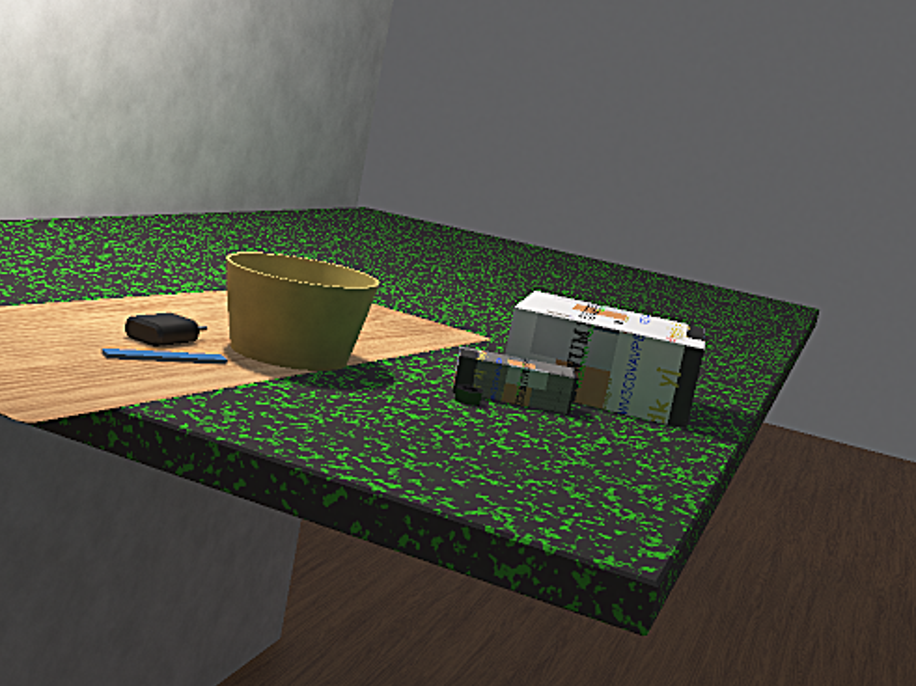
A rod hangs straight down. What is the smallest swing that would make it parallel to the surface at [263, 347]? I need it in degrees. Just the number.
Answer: 13
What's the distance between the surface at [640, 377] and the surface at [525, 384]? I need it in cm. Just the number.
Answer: 9.8
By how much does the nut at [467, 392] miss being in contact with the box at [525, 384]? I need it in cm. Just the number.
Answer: 0.8
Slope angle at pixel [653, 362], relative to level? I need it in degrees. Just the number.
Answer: 90
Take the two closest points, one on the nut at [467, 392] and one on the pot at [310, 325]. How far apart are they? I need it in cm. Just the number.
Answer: 8.8
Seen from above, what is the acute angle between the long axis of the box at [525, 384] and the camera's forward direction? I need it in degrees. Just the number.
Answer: 89
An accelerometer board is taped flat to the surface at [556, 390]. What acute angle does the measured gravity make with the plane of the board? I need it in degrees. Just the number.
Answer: 0
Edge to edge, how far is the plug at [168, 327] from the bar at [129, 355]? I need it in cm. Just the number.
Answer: 2.0
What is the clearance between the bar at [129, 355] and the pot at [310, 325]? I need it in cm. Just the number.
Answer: 2.5
